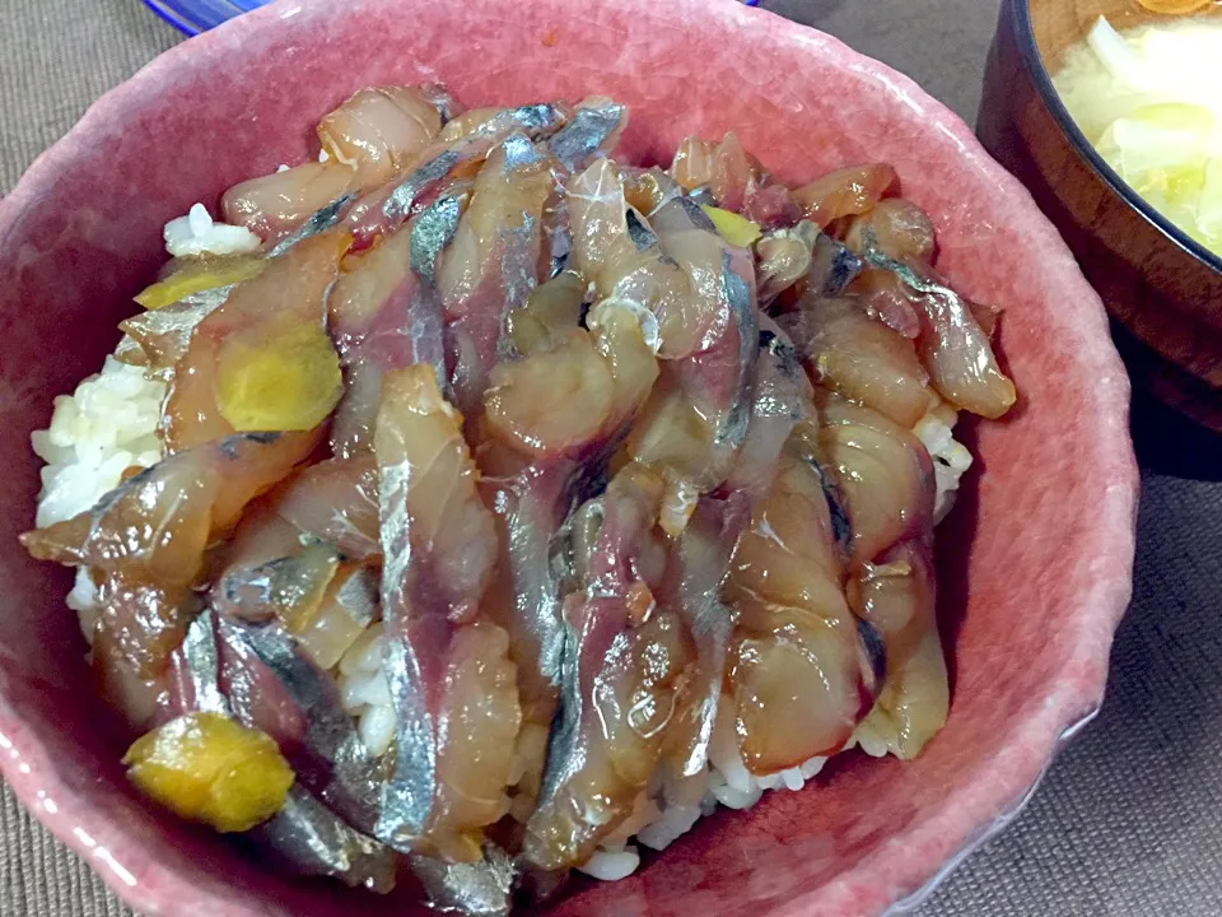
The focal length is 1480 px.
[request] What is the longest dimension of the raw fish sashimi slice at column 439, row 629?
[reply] ~6.4 centimeters
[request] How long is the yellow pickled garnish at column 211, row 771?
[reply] ~2.1 centimeters
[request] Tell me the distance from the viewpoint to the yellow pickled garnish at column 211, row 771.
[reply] ~18.9 centimeters
